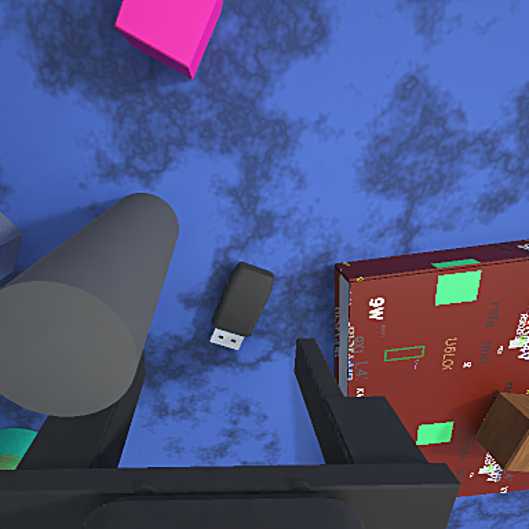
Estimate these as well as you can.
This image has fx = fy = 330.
sideways move needed to align with the plug near (241,305) (meters)?

right by 0.010

sideways move needed to align with the cylinder near (79,313) (meters)?

left by 0.025

sideways move needed to align with the block near (170,29) (meters)?

left by 0.014

sideways move needed to align with the block near (526,433) (meters)?

right by 0.128

